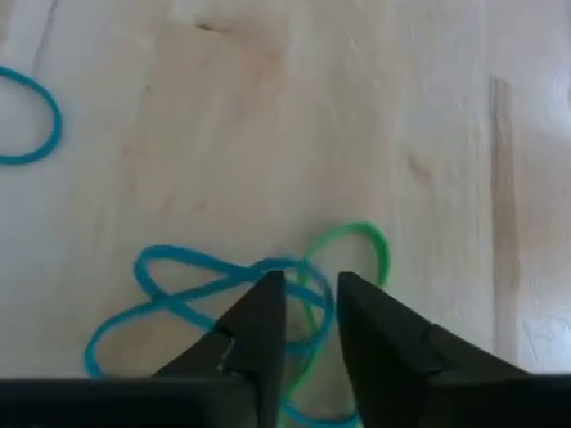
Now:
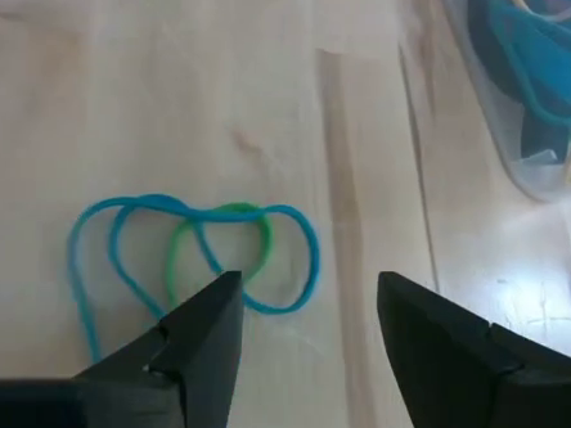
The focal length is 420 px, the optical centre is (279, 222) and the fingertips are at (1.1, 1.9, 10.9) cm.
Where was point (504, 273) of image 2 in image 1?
out of view
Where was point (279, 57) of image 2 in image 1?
[453, 80]
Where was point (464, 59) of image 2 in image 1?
out of view
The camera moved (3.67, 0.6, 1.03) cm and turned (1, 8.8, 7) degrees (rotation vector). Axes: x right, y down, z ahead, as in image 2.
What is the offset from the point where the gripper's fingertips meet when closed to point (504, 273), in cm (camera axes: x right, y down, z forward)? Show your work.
In image 1: out of view, so can't triangulate
Depth ≈ 18.2 cm
Right of the camera = (x - centre x) * depth / focal length = (504 - 279) * 18.2 / 420 = 9.8 cm
Down from the camera = (y - centre y) * depth / focal length = (273 - 222) * 18.2 / 420 = 2.2 cm
Offset = (right, down, depth) - fingertips = (9.8, 2.2, 18.2) - (1.1, 1.9, 10.9) = (8.7, 0.3, 7.3) cm
Between the fingers? no
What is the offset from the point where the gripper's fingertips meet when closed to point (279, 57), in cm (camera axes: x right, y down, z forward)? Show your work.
In image 1: (453, 80)
Lens distortion: small
Corrected for the turn = (453, 80) rotated by (-1, -8.8, -7) degrees = (364, 79)
Shift in x = 364 - 279 = 85 px
Pixels from centre = 364 - 279 = 85 px
Depth = (focal length * move right - pixels from centre * move ahead) / shift = (420 * 3.67 - 85 * 1.03) / 85 = (1541.4 - 87.55) / 85 = 1453.85 / 85 = 17.1 cm
Right of the camera = (x - centre x) * depth / focal length = (279 - 279) * 17.1 / 420 = 0.0 cm
Down from the camera = (y - centre y) * depth / focal length = (57 - 222) * 17.1 / 420 = -6.7 cm
Offset = (right, down, depth) - fingertips = (0.0, -6.7, 17.1) - (1.1, 1.9, 10.9) = (-1.1, -8.6, 6.2) cm
Between the fingers? no
